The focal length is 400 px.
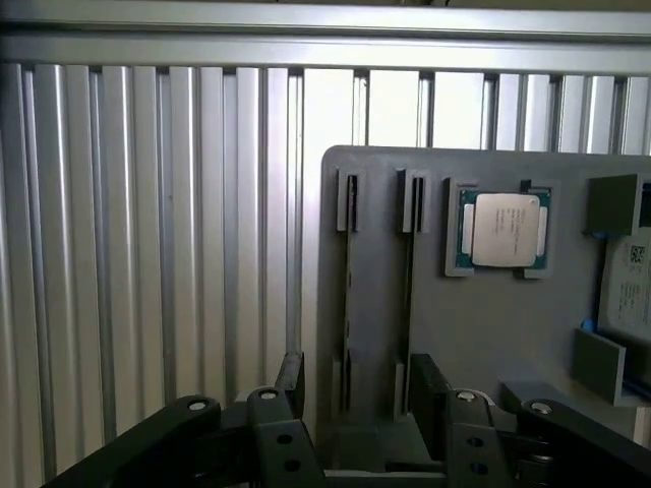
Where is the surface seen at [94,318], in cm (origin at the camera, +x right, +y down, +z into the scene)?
(-14.6, 4.4, 25.2)

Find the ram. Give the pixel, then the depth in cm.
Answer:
(348,296), 24.2 cm

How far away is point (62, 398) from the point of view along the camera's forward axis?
0.256m

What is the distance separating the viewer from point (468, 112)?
0.799 ft

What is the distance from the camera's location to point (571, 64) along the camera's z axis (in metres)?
0.242

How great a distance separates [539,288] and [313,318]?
0.141 m

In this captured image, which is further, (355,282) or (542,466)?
(355,282)

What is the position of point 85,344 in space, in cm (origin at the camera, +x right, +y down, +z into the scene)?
(-15.3, 6.1, 25.3)

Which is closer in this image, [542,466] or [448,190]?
[542,466]

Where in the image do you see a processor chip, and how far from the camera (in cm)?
(506, 229), 22.9 cm

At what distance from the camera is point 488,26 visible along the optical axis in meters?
0.237

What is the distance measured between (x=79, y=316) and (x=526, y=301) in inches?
11.06

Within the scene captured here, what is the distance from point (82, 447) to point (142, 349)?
79 mm

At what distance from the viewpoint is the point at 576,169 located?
0.788 feet

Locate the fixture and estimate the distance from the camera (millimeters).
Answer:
(487, 334), 248 millimeters

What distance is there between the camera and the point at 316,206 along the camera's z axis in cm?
24.5

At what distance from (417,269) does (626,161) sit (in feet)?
0.472

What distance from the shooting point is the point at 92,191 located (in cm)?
24.5

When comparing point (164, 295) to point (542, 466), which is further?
point (164, 295)

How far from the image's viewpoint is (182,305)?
252mm
